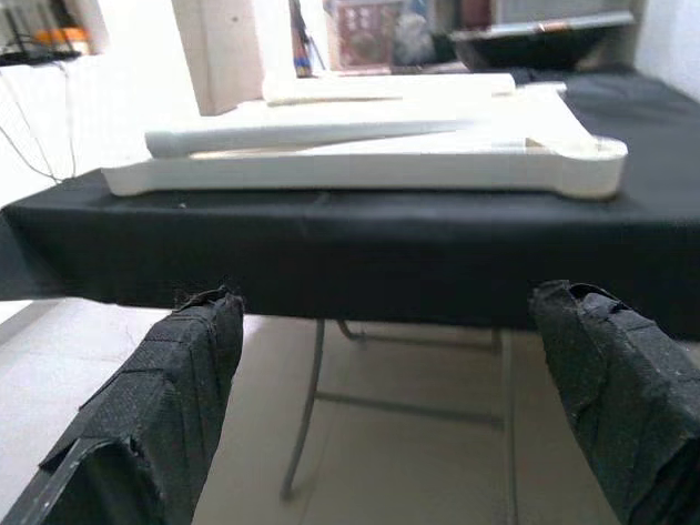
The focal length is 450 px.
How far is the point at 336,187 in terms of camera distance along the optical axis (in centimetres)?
41.0

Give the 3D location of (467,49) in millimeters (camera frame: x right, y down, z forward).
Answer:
(262, -474, 992)

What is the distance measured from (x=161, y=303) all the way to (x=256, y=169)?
0.528 ft

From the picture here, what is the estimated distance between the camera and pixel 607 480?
0.078 meters

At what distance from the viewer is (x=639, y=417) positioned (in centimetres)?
6.9

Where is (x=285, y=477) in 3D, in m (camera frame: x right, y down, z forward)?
(-0.129, 0.431, 0.902)

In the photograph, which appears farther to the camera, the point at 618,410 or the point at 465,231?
the point at 465,231

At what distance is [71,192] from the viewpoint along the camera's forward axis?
50.6 cm

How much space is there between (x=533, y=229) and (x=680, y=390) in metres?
0.266

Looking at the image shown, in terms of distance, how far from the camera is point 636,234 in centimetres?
29.4

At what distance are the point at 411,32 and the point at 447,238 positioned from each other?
44.55 inches

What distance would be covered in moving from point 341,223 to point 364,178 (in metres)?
0.065

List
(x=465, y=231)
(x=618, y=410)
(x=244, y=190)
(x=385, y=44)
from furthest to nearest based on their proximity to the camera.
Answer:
(x=385, y=44), (x=244, y=190), (x=465, y=231), (x=618, y=410)

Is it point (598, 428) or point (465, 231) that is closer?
point (598, 428)

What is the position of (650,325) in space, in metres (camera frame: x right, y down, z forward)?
(0.051, 0.011, 0.076)

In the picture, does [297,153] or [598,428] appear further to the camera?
[297,153]

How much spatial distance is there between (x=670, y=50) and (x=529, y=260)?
65.7cm

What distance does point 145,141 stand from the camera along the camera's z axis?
466 mm

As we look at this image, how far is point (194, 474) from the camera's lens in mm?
76

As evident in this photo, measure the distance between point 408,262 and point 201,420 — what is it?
0.897 feet

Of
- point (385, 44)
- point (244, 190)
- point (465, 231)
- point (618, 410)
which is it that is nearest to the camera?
point (618, 410)

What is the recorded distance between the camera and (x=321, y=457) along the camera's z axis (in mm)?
932

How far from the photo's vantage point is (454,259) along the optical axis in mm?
330
